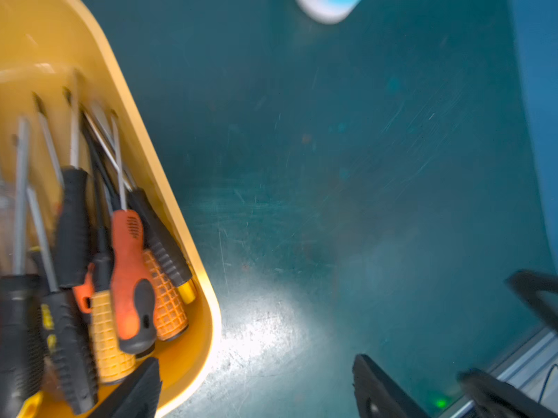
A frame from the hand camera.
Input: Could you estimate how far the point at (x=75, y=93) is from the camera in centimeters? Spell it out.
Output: fifteen centimetres
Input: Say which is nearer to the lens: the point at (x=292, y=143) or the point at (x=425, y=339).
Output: the point at (x=292, y=143)
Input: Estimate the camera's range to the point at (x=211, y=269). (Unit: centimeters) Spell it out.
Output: twenty centimetres
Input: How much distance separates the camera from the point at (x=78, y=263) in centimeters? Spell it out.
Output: fourteen centimetres
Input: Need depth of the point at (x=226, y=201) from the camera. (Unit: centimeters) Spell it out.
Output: twenty-one centimetres
